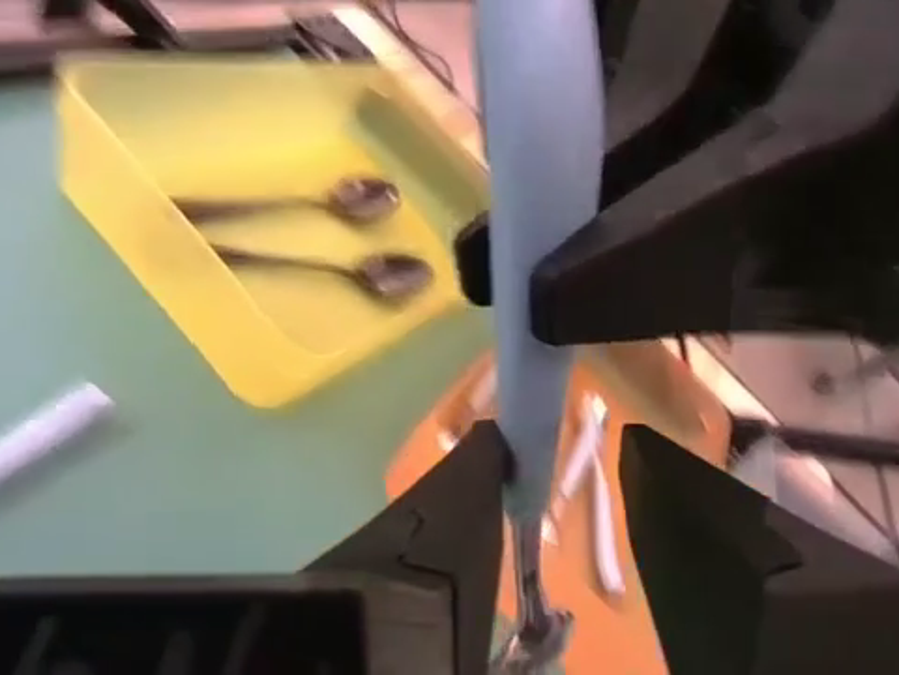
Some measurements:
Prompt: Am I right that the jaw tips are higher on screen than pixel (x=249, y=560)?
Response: yes

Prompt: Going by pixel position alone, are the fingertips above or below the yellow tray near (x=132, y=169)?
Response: below

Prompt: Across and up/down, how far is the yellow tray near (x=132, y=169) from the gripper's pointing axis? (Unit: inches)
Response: 7.3 inches left, 1.4 inches up

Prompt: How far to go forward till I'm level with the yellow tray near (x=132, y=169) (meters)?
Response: 0.188 meters

